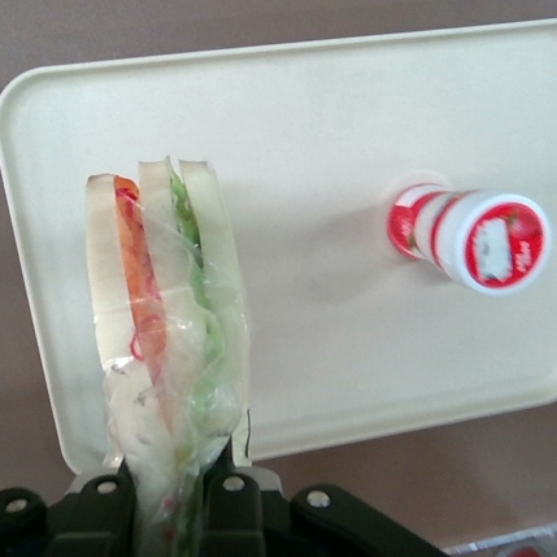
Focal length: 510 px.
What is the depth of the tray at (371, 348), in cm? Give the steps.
Physical size ~ 27.1 cm
Opposite edges: (295, 44), (332, 444)
Apparent size = sqrt((332 - 295)**2 + (444 - 44)**2) = 402 px
Depth = focal length * physical size / apparent size = 510 * 27.1 / 402 = 34.4 cm
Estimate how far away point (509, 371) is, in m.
0.372
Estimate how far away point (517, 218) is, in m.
0.248
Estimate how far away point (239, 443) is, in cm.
13.8
